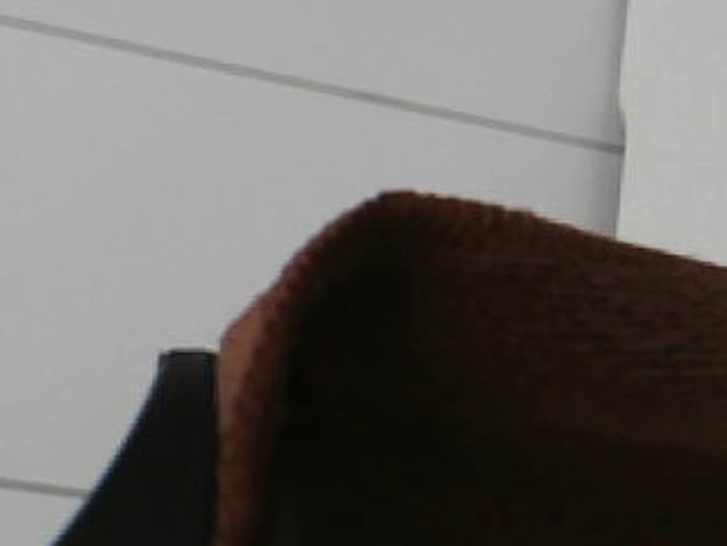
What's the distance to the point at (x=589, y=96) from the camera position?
122.2 cm
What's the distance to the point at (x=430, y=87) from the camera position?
117.0 cm
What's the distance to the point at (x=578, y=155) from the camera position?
121.6 cm
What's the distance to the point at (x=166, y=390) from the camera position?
10.6 cm
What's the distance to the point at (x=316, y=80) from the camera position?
113.5 cm
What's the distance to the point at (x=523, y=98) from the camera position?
119.9 cm
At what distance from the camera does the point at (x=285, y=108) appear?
112.6 cm
